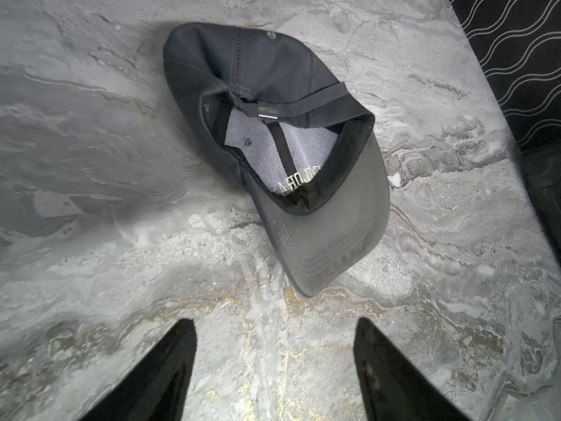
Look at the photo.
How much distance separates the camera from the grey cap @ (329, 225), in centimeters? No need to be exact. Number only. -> 24
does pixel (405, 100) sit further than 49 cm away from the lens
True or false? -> false
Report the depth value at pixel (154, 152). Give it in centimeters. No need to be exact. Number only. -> 21
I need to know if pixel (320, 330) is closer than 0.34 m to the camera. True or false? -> true
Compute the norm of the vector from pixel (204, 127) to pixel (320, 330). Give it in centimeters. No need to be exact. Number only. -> 21
